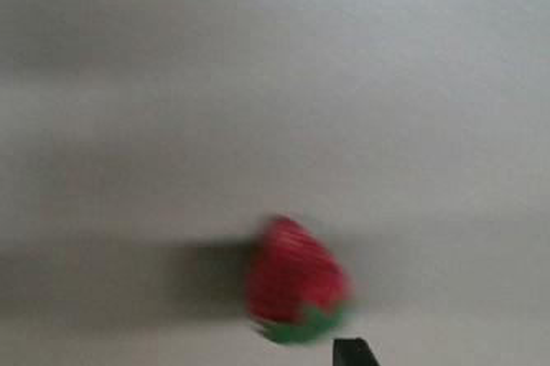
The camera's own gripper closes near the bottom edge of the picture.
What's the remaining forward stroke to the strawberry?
approx. 2.1 cm
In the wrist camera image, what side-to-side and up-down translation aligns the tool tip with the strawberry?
4.3 cm right / 0.5 cm up
